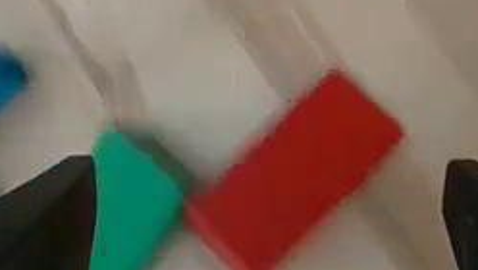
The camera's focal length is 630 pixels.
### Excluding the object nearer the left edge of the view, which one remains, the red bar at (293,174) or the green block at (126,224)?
the red bar

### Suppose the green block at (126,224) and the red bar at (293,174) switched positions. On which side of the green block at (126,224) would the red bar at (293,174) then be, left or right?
left

